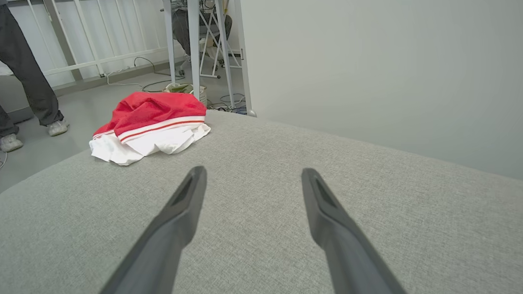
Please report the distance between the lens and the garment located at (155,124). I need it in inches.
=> Its depth is about 17.5 in.
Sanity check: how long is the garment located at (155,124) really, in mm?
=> 220 mm end to end.
